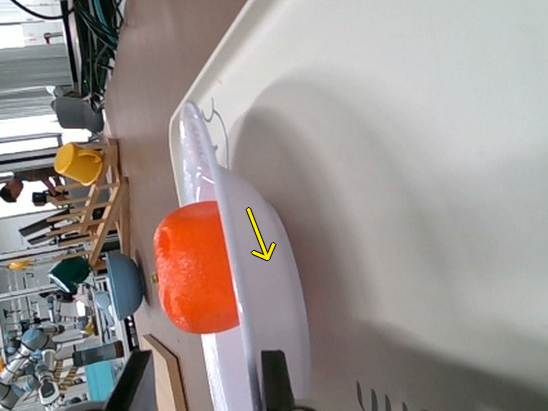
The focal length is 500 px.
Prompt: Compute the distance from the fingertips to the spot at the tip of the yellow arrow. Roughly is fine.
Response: 6 cm

